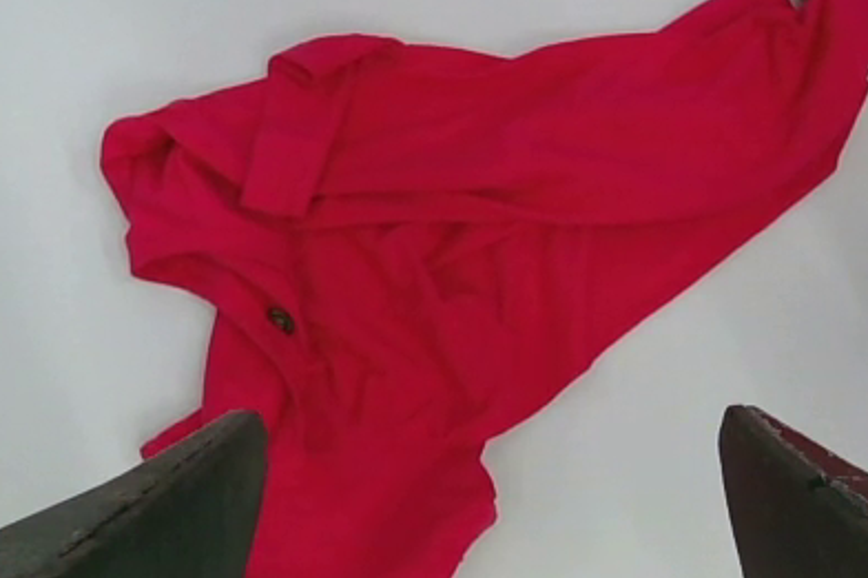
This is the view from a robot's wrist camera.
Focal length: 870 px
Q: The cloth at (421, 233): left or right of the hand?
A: Left
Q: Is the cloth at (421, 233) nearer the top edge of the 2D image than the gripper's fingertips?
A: Yes
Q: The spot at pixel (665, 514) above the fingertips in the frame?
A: No
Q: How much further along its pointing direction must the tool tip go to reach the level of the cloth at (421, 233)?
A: 32.2 centimeters
